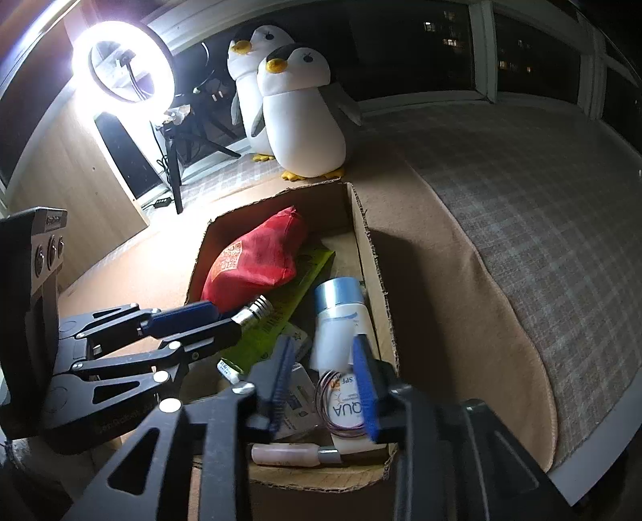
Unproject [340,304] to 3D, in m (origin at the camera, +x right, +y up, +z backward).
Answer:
(0.015, -0.022, -0.201)

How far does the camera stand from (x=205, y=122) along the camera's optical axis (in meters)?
0.49

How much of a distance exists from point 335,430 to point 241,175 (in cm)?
46.8

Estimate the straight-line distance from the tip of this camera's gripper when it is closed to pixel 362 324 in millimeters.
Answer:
68

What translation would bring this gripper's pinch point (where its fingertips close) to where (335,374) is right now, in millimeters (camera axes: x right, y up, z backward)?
(9, -33, -39)

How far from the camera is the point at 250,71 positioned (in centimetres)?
30.1

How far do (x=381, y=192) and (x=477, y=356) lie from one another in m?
0.23

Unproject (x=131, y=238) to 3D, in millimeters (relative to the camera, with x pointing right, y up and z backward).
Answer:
(-476, 99, -477)

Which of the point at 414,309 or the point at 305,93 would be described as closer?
the point at 414,309

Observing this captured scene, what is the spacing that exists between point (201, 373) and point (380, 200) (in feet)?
0.94

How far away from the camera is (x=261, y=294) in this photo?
0.681 feet

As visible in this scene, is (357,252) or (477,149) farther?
(477,149)

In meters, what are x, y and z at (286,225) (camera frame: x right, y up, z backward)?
(-0.034, 0.050, -0.231)

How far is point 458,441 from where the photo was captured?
50 mm

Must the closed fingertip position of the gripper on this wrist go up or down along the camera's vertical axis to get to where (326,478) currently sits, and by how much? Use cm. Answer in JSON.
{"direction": "down", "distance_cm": 9.3}

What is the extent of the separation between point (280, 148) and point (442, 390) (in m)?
0.35

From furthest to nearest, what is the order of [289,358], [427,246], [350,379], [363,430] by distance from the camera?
1. [427,246]
2. [350,379]
3. [363,430]
4. [289,358]

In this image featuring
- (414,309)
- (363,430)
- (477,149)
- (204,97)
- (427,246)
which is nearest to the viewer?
(363,430)

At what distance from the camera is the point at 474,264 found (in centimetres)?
22.0

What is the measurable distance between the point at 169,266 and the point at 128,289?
119mm

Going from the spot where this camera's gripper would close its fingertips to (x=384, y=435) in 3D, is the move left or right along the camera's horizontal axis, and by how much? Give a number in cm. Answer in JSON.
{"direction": "right", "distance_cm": 1.7}

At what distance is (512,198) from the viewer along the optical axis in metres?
0.26

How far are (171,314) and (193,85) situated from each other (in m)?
0.56

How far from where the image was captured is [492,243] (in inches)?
9.07

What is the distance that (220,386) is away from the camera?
21.1 centimetres

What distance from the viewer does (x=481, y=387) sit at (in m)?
0.16
